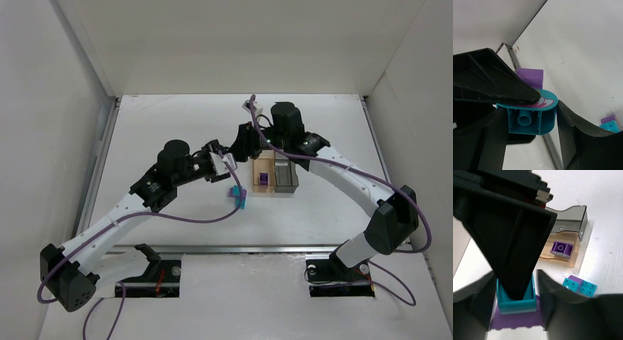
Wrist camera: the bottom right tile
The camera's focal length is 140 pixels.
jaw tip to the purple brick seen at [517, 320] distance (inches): 1.9
